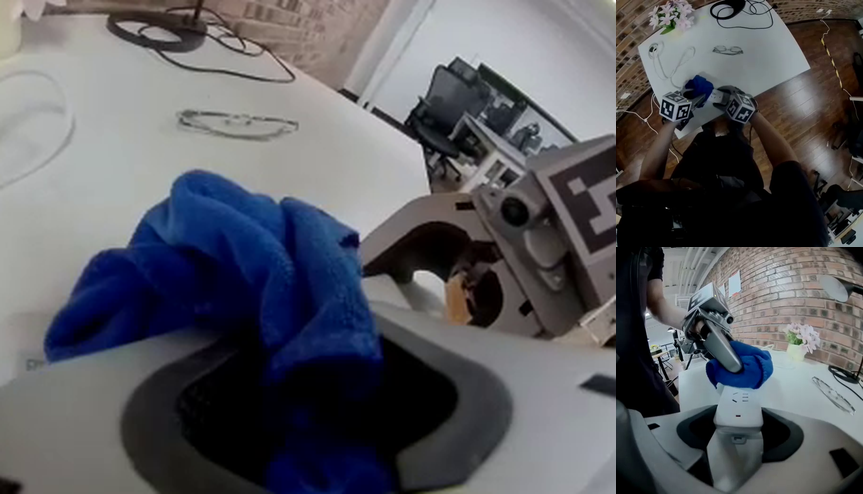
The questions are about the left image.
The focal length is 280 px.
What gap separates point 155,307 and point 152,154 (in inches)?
5.65

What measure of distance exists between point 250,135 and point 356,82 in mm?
3508

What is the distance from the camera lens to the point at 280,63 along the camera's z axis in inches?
20.19

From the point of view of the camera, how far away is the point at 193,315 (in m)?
0.106

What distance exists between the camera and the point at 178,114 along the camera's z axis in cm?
22.0

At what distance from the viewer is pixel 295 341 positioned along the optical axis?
3.47 inches

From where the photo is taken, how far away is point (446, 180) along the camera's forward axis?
9.678 ft

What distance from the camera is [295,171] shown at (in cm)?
27.8

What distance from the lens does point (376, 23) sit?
2.557m

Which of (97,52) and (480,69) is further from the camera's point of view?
(480,69)

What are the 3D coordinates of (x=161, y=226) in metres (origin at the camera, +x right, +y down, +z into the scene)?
(-0.057, -0.006, 0.105)

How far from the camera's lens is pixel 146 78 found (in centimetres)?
25.1

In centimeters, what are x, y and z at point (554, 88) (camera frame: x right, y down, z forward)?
(310.4, -173.0, 246.4)

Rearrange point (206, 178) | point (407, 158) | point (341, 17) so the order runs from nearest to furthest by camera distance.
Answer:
point (206, 178)
point (407, 158)
point (341, 17)

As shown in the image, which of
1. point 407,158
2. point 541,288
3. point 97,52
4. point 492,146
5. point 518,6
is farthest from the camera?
point 518,6

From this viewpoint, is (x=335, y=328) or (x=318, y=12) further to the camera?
(x=318, y=12)

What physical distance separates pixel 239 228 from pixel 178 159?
14.6 centimetres

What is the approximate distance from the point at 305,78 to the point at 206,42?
0.219 metres

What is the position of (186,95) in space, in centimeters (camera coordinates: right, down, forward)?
(-13.8, -16.1, 26.9)

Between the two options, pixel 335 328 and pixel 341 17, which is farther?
pixel 341 17

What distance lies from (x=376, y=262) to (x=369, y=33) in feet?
11.258

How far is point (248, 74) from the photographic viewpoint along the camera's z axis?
0.392 meters

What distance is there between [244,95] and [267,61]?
0.226 m
